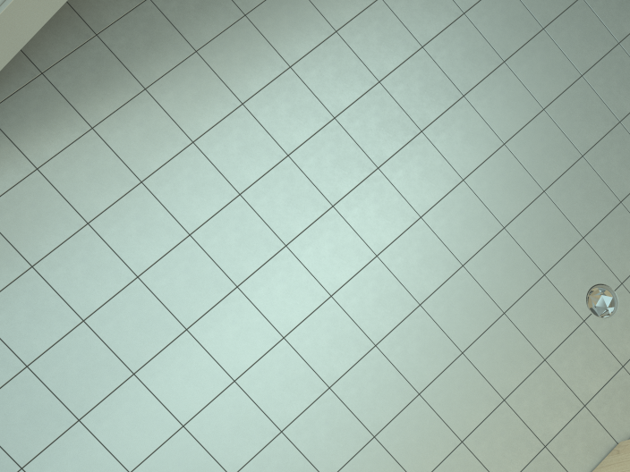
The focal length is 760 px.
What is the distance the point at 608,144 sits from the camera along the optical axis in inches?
177

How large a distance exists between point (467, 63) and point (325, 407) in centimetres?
201

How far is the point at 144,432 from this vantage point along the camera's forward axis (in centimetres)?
342

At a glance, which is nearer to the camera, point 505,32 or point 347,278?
point 347,278

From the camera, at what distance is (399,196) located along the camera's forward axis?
413cm

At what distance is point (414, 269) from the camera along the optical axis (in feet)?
13.1

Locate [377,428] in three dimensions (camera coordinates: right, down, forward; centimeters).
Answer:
(30, 89, 363)

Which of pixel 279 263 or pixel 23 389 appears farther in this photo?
pixel 279 263

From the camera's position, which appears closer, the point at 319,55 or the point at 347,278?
the point at 347,278

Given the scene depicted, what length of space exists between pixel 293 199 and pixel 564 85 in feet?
5.50

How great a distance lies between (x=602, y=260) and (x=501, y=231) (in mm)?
592

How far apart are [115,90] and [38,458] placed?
1.77 m

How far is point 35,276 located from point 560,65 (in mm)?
2972

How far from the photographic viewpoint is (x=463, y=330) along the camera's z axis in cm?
391

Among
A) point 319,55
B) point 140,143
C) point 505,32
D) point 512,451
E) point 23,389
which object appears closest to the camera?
point 23,389

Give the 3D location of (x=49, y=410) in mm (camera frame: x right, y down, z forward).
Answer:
(-1185, 748, 3388)

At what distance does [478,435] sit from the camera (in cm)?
371

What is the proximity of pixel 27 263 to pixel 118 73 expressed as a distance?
102 cm

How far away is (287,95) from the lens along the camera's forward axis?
4.22 m

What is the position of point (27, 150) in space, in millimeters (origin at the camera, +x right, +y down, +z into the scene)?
(-1297, -349, 3846)

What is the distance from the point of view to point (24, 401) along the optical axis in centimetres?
338

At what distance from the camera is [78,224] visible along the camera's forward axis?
3754 millimetres

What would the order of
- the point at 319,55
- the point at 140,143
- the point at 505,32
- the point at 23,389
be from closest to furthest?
1. the point at 23,389
2. the point at 140,143
3. the point at 319,55
4. the point at 505,32
